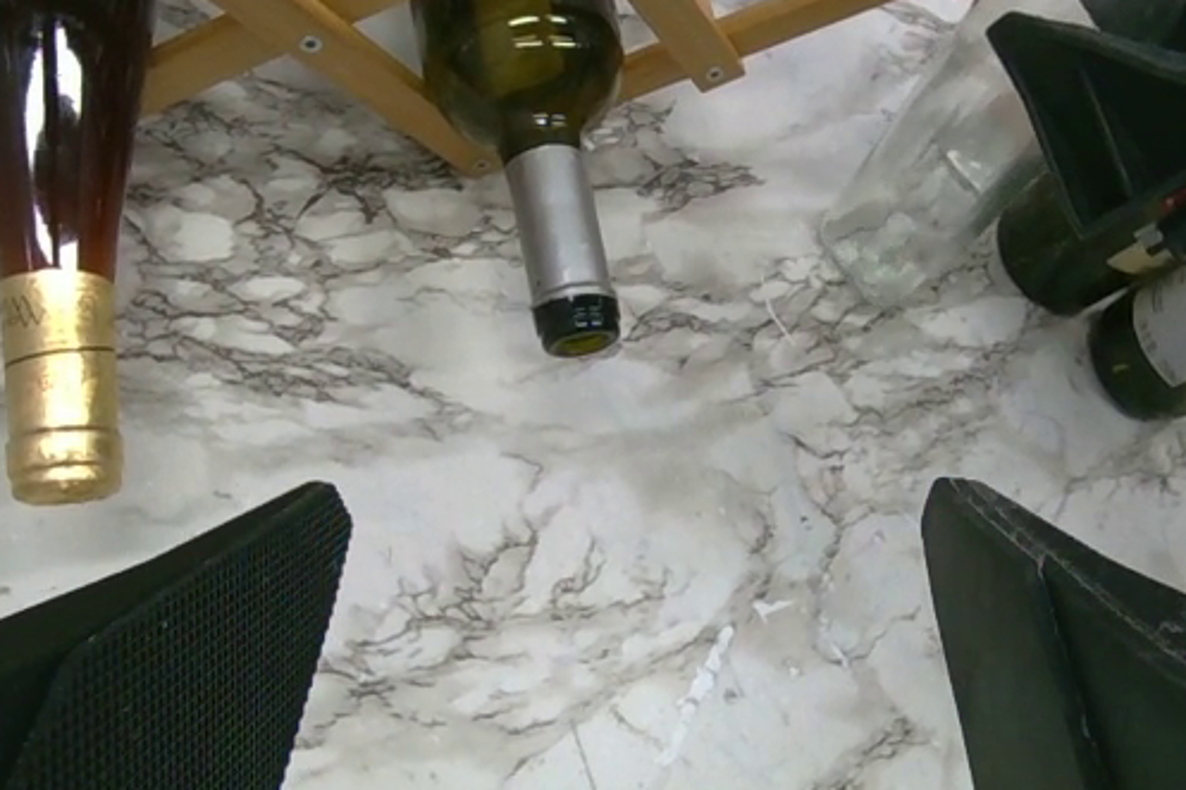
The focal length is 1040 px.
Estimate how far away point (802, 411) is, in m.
0.47
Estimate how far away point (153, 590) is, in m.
0.10
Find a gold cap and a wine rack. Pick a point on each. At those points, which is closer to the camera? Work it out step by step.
Gold cap: pixel (58, 313), depth ≈ 28.9 cm
Wine rack: pixel (297, 1), depth ≈ 32.1 cm
Depths: 28.9 < 32.1
Closer: gold cap
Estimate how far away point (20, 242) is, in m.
0.29
